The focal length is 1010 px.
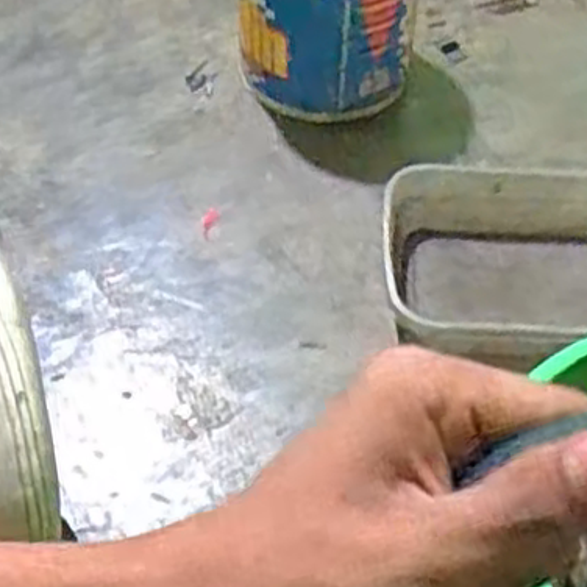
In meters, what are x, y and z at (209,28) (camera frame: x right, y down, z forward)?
(-0.088, -0.280, 1.060)

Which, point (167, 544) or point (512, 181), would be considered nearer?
point (167, 544)

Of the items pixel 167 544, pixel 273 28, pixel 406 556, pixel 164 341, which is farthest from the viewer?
pixel 273 28

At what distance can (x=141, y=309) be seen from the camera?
2.854ft

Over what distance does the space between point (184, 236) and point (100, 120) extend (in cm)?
18.1

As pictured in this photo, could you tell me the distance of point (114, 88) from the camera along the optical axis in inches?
41.00

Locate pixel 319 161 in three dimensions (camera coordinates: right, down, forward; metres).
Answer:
(0.025, -0.129, 0.981)

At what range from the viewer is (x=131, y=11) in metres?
1.119

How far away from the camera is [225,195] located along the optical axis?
0.936 m

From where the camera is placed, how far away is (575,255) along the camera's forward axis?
34.87 inches

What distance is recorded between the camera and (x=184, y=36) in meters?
1.072

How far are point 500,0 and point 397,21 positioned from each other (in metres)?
0.246

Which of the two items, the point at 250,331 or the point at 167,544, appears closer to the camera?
the point at 167,544

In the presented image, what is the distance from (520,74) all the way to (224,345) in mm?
437

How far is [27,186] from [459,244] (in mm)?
410

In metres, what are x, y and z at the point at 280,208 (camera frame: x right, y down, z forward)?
(-0.012, -0.078, 0.920)

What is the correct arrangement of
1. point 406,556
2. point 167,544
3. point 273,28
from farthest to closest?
point 273,28
point 167,544
point 406,556

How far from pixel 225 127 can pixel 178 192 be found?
0.302ft

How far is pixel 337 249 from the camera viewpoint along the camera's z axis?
2.886 ft

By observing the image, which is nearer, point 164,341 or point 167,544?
point 167,544

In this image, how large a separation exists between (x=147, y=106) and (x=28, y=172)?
136 millimetres

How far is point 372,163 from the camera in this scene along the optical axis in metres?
0.975

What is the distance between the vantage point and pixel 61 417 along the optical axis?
32.74 inches
